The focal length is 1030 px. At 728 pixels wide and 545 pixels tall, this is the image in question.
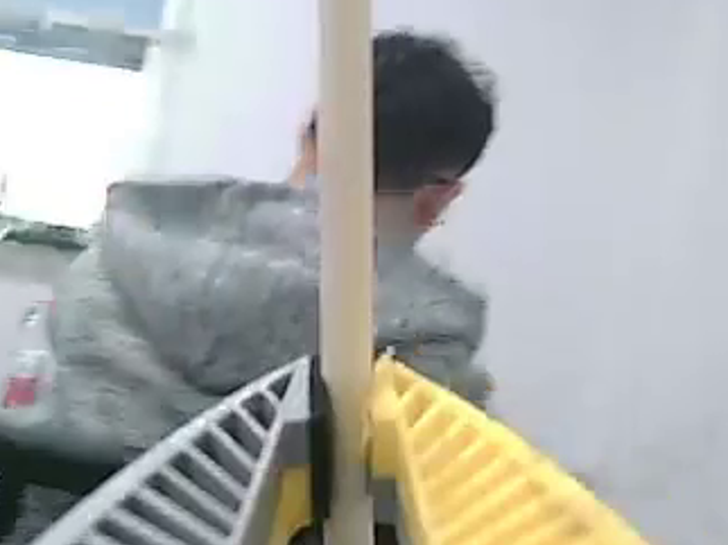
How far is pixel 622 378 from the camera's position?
73.38 inches

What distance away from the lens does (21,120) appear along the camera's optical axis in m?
2.23

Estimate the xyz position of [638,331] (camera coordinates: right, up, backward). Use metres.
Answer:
(0.489, -0.104, -1.829)

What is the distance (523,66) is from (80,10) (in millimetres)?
968

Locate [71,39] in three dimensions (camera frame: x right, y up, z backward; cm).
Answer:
(-63.3, 50.4, -220.9)

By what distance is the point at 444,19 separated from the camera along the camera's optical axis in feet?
6.72

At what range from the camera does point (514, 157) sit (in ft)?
6.59

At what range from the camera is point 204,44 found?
214.7cm

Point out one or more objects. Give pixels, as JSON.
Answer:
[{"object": "single chopstick", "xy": [342, 168]}]

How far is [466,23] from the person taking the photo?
2040mm

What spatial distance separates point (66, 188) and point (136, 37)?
1.175 feet

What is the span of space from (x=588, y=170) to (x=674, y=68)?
0.25 meters

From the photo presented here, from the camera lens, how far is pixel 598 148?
1974 mm

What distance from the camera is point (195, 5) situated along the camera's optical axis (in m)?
2.15

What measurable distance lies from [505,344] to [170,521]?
6.271 feet
